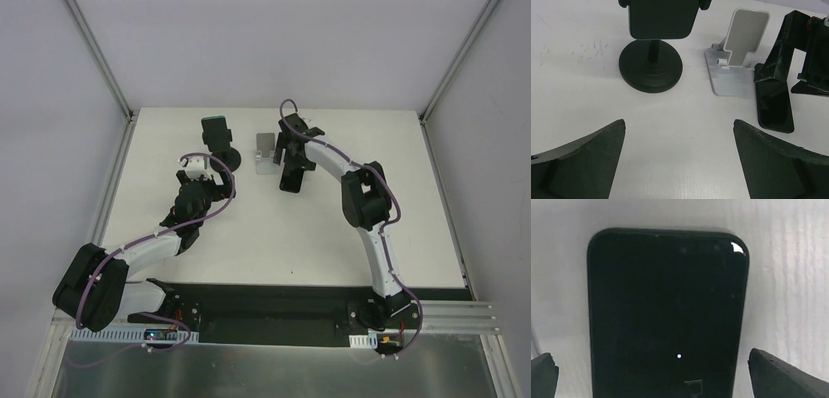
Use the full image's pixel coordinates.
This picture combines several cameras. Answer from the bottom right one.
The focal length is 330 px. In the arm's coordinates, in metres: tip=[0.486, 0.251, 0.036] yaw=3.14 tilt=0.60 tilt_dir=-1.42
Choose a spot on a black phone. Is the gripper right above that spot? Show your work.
Black phone: pixel (667, 364)
Where the gripper would land: (655, 348)
Error right in the picture: about 0.007 m
Error up in the picture: about -0.009 m
Picture right, in the arm's axes = (cos(yaw), sin(yaw)) = (cos(3.14), sin(3.14)) = (-1.000, 0.002)
Picture up, in the arm's axes = (-sin(yaw), cos(yaw)) = (-0.002, -1.000)
Move = error right * picture right + error up * picture up = 0.007 * (-1.000, 0.002) + (-0.009) * (-0.002, -1.000) = (-0.007, 0.009) m
New position = tip + move = (0.486, 0.251) + (-0.007, 0.009) = (0.479, 0.260) m
Length of the move = sqrt((-0.007)^2 + 0.009^2) = 0.011 m
Lined up (within 0.02 m)? 0.011 < 0.02, so yes
